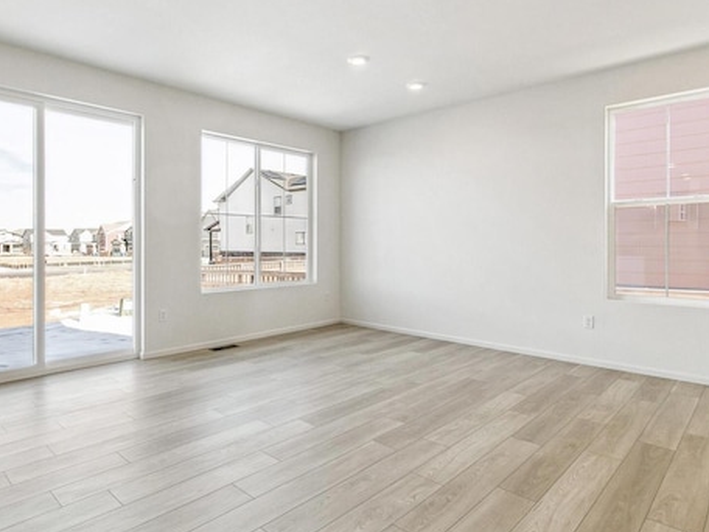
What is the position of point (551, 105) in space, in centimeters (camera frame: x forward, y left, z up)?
(461, -193, 161)

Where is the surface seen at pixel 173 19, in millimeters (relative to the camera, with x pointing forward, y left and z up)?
(2985, 1294, 1757)

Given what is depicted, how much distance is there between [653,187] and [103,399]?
495cm

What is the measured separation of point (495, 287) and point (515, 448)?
103 inches

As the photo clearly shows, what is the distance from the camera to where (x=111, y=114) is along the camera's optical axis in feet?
13.3

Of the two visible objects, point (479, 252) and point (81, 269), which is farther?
point (479, 252)

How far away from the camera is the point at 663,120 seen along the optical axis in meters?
4.20

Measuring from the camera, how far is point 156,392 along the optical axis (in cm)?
334

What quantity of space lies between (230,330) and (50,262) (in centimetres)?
205

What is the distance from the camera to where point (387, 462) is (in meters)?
2.43

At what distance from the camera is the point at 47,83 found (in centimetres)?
349

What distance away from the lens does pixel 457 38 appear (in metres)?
3.50

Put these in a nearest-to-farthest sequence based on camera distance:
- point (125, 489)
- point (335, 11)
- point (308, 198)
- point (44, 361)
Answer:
point (125, 489)
point (335, 11)
point (44, 361)
point (308, 198)

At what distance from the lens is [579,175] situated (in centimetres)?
450

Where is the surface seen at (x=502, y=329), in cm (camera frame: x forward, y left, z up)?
(504, -157, -67)

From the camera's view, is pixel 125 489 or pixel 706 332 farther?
pixel 706 332

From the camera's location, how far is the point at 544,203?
4716mm

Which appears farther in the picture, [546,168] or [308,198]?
[308,198]

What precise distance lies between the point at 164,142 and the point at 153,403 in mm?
2636

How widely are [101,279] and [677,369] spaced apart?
5202mm

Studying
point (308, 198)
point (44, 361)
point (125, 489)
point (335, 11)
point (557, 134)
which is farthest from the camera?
point (308, 198)

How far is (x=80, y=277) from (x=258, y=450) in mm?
2630

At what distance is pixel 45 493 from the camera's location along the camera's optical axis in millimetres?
1956
